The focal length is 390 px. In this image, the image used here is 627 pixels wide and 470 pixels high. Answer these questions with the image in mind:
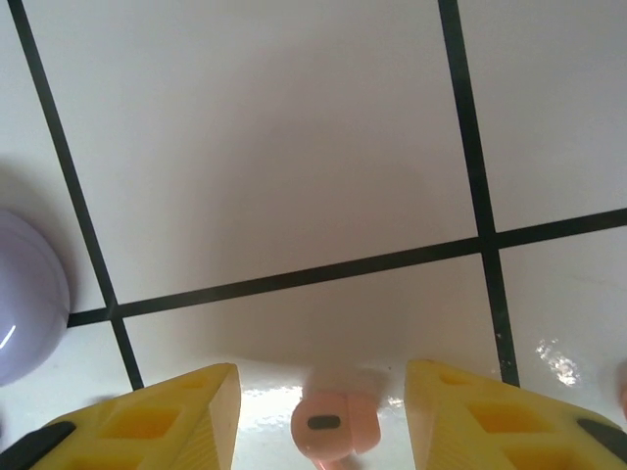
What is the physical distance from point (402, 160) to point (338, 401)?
0.201 ft

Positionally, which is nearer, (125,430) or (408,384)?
(125,430)

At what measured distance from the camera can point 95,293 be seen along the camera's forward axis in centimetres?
10.7

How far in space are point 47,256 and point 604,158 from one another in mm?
134

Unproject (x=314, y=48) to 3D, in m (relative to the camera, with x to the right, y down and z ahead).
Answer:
(0.000, -0.043, 0.087)

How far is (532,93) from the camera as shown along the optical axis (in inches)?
3.25

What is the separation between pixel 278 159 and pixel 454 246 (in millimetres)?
46

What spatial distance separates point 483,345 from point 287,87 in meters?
0.078

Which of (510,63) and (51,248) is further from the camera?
(51,248)

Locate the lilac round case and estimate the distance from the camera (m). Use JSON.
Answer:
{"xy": [25, 304], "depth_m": 0.091}

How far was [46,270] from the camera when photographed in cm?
9.7

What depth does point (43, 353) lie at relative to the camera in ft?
0.326

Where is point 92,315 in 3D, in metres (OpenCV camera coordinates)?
(-0.062, 0.022, 0.108)

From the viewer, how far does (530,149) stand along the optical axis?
0.085 m

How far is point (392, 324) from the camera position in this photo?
0.316ft

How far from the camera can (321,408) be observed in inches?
3.78

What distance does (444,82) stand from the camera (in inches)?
3.33
